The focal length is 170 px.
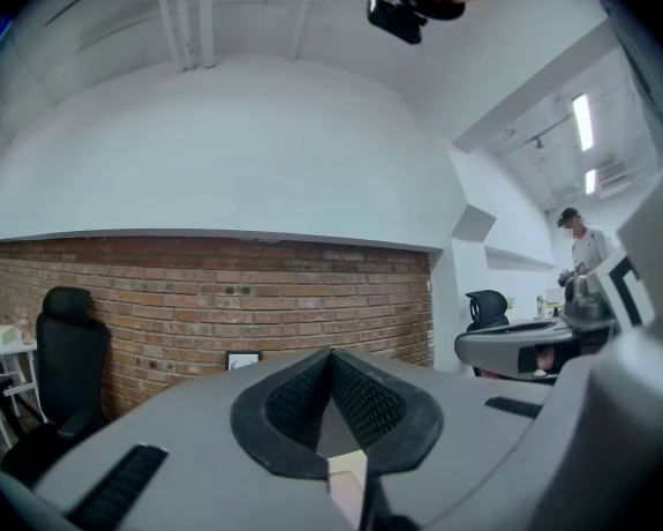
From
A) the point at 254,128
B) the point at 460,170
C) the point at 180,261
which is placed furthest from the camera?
the point at 460,170

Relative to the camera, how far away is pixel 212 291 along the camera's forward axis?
64.4cm

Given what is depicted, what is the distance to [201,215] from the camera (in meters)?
0.553

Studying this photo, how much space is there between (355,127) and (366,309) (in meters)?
1.058

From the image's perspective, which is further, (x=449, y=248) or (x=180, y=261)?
(x=449, y=248)

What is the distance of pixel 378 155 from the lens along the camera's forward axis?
889mm

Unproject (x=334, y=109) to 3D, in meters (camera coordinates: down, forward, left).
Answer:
(-0.984, 0.873, -0.028)

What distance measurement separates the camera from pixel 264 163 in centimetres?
66.6

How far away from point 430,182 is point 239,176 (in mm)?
1095

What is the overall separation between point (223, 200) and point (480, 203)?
1308mm

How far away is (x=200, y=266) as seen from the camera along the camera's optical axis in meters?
0.643

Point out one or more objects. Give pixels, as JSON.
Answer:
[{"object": "person", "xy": [582, 249]}]

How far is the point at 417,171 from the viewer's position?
3.224 feet

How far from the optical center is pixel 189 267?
0.626 meters

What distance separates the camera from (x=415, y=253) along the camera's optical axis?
3.325 ft

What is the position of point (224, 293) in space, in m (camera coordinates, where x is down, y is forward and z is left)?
(0.120, 0.658, 0.454)

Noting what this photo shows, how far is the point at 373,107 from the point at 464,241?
1.136 metres

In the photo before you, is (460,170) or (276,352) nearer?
(276,352)
